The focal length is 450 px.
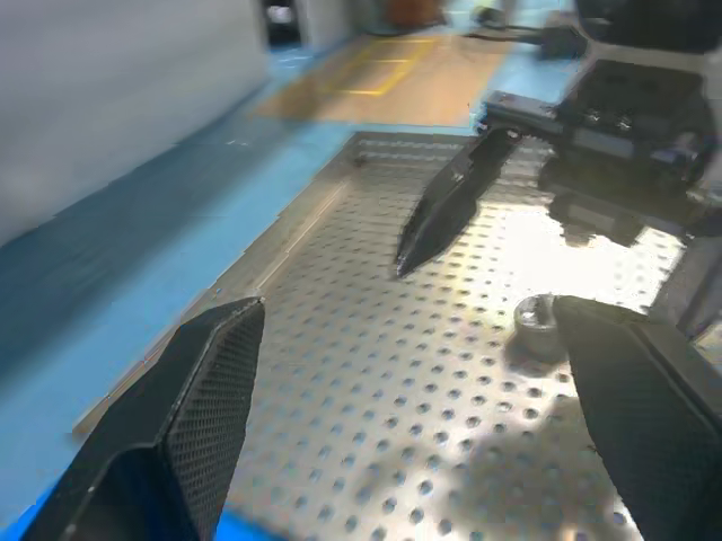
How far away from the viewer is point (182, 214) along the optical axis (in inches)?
19.08

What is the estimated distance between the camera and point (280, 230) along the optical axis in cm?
40.5

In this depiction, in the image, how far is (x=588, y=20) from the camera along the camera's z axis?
13.1 cm

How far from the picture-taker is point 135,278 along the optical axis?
40.4cm

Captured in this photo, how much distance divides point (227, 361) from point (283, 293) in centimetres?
28.7

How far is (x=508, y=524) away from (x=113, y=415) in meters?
0.202

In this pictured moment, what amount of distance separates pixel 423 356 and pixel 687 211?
178mm

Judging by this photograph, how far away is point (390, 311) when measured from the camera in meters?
0.329

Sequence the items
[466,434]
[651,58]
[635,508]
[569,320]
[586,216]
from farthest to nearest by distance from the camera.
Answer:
[466,434] → [586,216] → [651,58] → [569,320] → [635,508]

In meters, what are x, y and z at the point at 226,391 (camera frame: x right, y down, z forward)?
(-0.024, 0.021, 0.079)

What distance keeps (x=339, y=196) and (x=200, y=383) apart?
0.416 m

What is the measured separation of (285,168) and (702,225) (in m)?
0.459

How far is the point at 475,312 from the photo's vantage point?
0.315 metres

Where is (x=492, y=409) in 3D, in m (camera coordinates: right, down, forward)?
(0.077, 0.077, 0.255)

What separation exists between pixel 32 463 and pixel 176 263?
0.648 feet

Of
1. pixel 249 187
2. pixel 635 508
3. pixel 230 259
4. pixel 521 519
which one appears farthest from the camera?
pixel 249 187

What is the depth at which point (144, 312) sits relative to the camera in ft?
1.198

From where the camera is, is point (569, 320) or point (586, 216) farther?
point (586, 216)

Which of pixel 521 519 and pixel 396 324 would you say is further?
pixel 396 324

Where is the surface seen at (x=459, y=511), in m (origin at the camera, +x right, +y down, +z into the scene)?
(0.049, 0.115, 0.214)

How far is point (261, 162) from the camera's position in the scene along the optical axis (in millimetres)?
561

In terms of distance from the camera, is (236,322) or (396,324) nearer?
(236,322)

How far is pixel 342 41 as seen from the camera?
3.170ft
